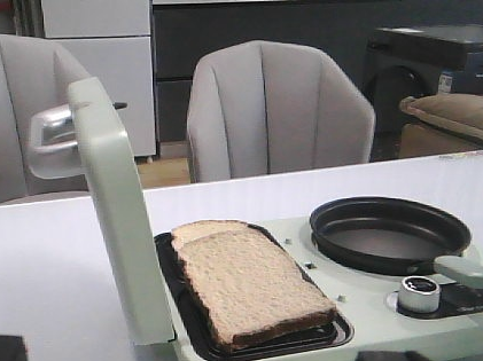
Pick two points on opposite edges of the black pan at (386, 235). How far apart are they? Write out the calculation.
Actual span ≈ 16.5 cm
Edge pixels: (312, 236), (470, 236)
Span in the image = 470 - 312 = 158 px
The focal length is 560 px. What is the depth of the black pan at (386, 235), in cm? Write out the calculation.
Depth = focal length * actual span / span in the image = 560 * 16.5 / 158 = 58.5 cm
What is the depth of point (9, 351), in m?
0.101
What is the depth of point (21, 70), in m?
1.646
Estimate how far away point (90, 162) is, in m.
0.327
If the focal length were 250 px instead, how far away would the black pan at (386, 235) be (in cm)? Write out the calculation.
Depth = focal length * actual span / span in the image = 250 * 16.5 / 158 = 26.1 cm
